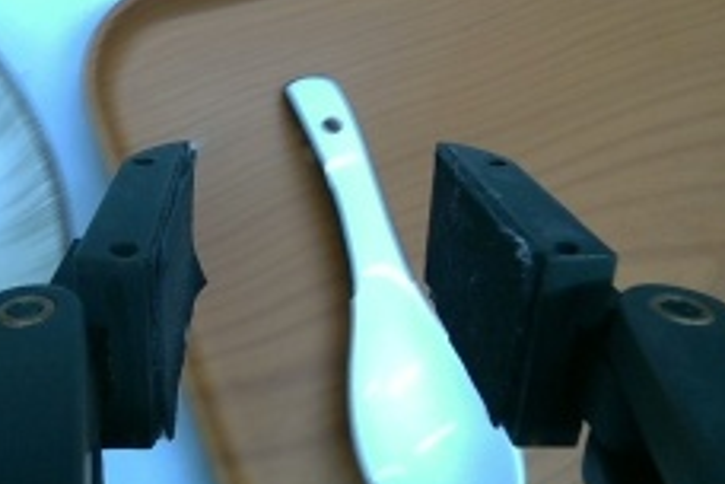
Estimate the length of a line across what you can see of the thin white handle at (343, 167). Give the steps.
Physical size ≈ 6.2 cm
Opposite edges: (311, 79), (383, 276)
Apparent size = √((383 − 311)² + (276 − 79)²) = 210 px
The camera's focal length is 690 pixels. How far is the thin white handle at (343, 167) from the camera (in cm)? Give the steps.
Depth = focal length × physical size ÷ apparent size = 690 × 6.2 ÷ 210 = 20.4 cm
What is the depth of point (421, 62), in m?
0.23
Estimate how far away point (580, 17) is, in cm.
25.3
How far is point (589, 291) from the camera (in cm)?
7.7
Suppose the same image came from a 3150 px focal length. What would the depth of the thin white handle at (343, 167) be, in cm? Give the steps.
Depth = focal length × physical size ÷ apparent size = 3150 × 6.2 ÷ 210 = 93.0 cm
